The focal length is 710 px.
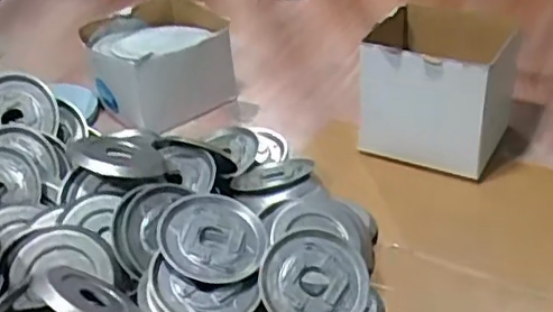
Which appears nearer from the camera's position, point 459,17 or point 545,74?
point 459,17

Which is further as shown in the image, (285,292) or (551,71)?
(551,71)

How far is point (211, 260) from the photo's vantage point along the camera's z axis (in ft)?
1.826

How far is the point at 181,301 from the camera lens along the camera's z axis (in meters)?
0.533

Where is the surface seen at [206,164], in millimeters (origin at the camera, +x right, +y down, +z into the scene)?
(-65, 8, 663)

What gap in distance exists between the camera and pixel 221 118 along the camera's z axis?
2.880ft

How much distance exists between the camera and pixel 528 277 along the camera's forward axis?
59.3cm

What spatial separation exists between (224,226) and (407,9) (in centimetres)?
35.9

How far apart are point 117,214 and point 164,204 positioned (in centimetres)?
3.9

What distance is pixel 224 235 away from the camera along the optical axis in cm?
57.7

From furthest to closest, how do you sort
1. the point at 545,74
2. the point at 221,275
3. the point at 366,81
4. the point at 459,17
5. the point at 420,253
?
the point at 545,74, the point at 459,17, the point at 366,81, the point at 420,253, the point at 221,275

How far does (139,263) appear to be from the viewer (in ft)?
1.877

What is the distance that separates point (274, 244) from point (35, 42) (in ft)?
2.666

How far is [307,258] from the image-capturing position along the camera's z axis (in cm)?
56.6

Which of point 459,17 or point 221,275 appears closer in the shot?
point 221,275

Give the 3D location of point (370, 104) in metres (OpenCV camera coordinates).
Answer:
(0.095, -0.052, 0.710)

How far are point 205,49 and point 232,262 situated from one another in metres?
0.348

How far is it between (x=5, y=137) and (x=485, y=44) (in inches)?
21.66

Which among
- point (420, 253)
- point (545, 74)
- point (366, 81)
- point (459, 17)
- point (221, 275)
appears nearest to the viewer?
point (221, 275)

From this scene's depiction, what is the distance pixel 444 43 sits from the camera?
2.800 ft

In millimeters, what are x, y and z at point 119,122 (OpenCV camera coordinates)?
(-196, -42, 892)

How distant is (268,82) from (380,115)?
236mm

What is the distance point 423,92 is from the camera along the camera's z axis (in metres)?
0.672
